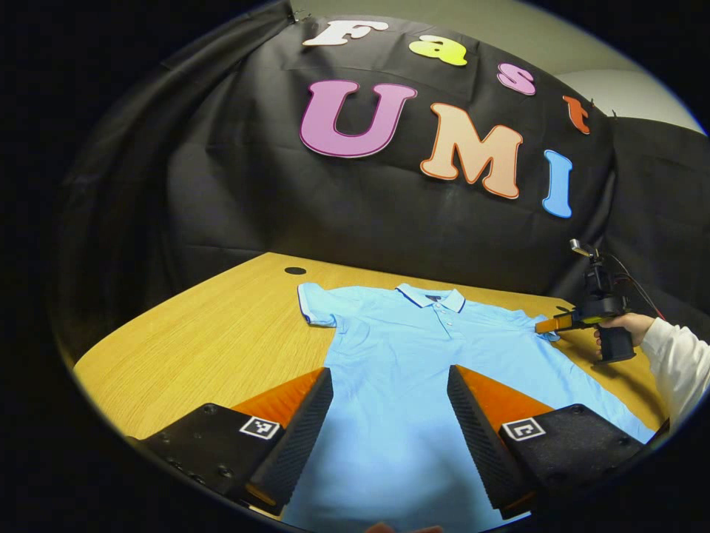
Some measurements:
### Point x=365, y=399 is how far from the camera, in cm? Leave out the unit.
19.5

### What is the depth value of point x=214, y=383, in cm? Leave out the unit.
17.7

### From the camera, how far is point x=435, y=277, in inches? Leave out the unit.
26.0

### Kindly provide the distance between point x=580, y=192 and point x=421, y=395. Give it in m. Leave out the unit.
0.898

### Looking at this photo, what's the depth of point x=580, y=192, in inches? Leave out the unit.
19.9

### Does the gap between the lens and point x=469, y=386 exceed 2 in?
yes

